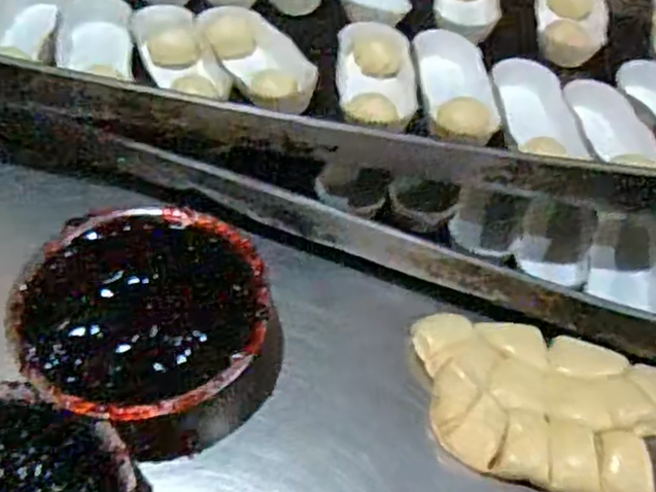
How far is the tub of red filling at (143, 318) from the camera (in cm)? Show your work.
Edge pixels: (5, 334), (283, 334)
True span ~ 21.6 cm
Span in pixels = 283 - 5 = 278 px
Focal length ~ 710 px
Distance = focal length * true span / span in pixels = 710 * 21.6 / 278 = 55.2 cm
